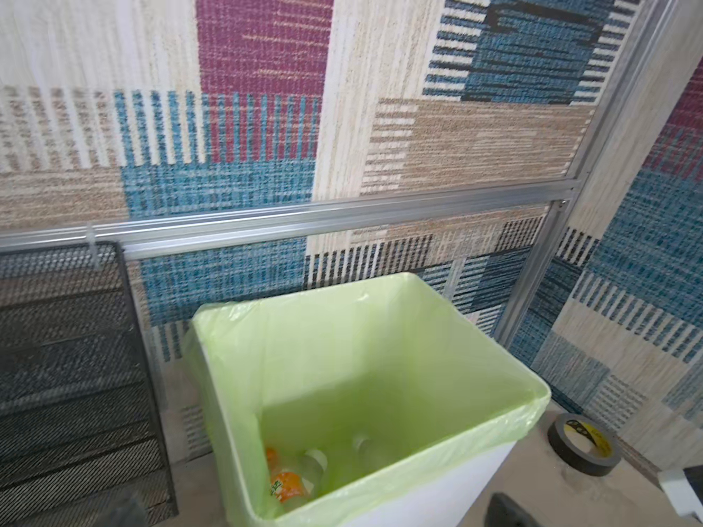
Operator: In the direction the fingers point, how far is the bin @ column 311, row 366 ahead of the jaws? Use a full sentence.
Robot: The approach-axis offset between the TCP and the bin @ column 311, row 366 is 328mm.
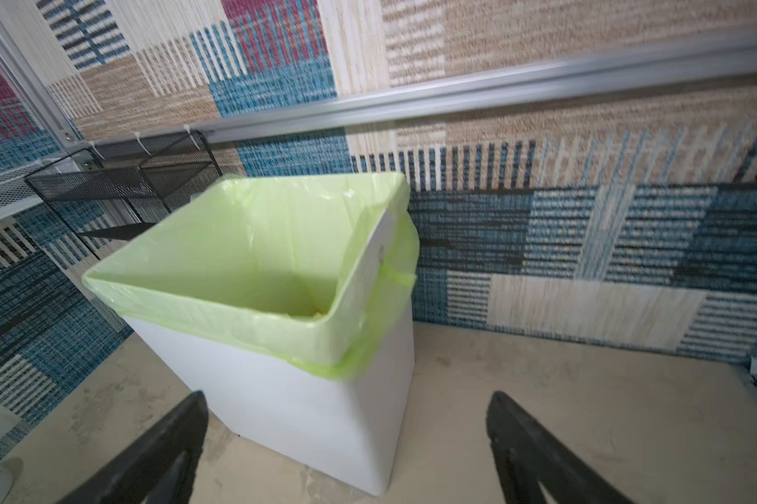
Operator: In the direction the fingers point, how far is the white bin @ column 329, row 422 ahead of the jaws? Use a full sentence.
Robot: The approach-axis offset between the TCP and the white bin @ column 329, row 422 is 100mm.
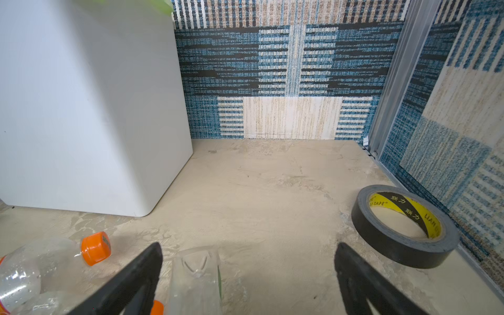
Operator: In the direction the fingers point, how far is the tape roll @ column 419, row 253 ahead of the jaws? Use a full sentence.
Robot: The approach-axis offset between the TCP and the tape roll @ column 419, row 253 is 68mm.
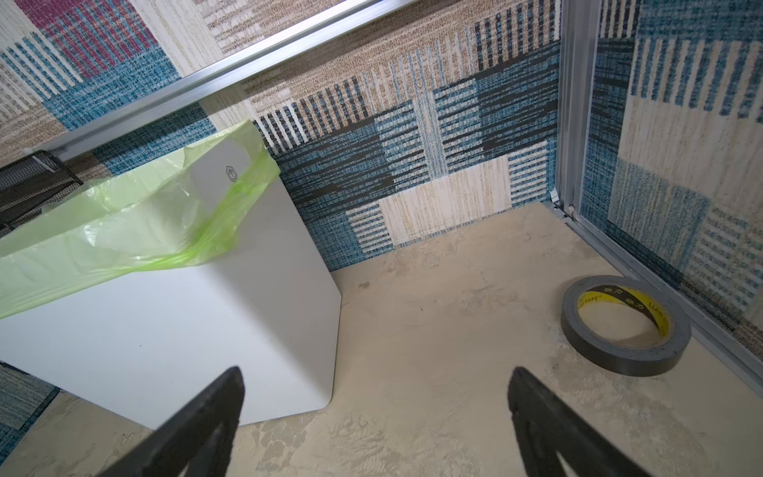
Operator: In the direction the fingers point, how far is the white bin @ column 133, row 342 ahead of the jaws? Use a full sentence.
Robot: The approach-axis offset between the TCP and the white bin @ column 133, row 342 is 129mm.
